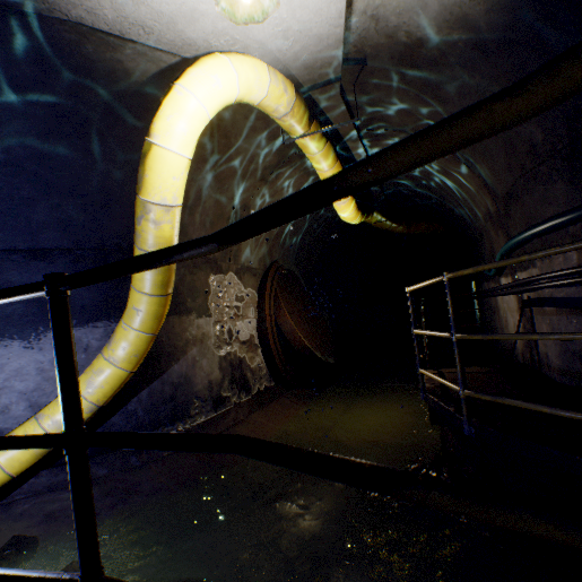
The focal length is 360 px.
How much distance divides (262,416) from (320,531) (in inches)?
127

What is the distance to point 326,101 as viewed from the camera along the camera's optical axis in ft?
15.7

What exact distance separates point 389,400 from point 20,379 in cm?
664

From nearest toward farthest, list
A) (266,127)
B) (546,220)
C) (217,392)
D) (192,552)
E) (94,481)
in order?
(192,552) < (546,220) < (94,481) < (266,127) < (217,392)

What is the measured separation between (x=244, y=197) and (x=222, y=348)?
8.56ft

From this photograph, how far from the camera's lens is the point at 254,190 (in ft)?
21.0

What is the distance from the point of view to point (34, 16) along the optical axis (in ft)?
10.7

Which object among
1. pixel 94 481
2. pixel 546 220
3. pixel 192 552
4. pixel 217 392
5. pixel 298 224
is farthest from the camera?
pixel 298 224

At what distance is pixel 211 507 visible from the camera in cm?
375

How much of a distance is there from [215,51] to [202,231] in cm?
252

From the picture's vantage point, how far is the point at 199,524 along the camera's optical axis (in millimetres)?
3510

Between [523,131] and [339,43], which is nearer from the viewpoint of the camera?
[523,131]

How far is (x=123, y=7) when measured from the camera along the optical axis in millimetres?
3185

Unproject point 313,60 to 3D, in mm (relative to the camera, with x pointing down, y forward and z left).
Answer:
(-2435, 4043, -244)

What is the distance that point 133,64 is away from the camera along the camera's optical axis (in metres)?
3.84

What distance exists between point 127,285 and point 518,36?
4.81 meters

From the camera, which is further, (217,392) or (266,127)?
(217,392)

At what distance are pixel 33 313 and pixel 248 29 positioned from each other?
3798 mm

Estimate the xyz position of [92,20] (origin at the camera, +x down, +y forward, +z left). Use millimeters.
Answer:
(-2259, 3276, 1676)

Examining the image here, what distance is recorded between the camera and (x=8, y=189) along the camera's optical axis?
4086 mm

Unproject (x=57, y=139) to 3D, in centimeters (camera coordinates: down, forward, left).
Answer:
(-159, 406, 249)

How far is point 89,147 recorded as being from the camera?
4242mm

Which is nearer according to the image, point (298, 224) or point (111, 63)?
point (111, 63)
